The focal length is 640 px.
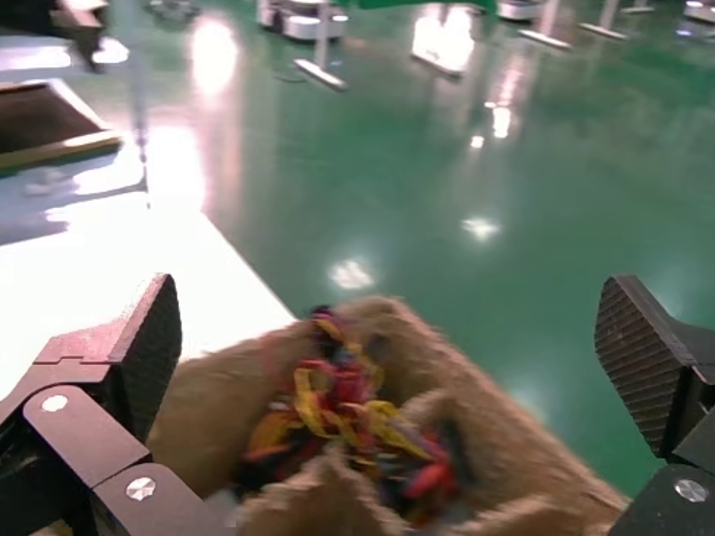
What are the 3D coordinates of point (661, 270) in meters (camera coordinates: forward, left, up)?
(2.457, -1.161, -0.007)

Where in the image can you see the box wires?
(350,410)

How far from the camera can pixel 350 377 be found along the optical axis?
0.459 m

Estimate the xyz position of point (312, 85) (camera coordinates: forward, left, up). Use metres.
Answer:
(3.617, 0.257, 1.041)

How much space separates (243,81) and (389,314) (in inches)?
129.14

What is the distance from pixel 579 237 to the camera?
256.8 centimetres

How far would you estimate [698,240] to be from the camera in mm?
2669

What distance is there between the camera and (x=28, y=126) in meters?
1.780

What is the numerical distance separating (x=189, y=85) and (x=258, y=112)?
494mm

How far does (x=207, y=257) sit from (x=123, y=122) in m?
2.057

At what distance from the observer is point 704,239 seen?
268.9 centimetres

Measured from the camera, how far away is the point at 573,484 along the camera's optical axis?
1.378 feet

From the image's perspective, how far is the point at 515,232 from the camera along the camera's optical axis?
2.536 metres

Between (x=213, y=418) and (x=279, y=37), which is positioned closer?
(x=213, y=418)

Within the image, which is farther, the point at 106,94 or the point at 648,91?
the point at 648,91

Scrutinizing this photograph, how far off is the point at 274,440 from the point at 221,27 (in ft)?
14.458

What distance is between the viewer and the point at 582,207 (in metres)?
2.771

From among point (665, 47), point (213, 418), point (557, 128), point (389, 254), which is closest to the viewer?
point (213, 418)
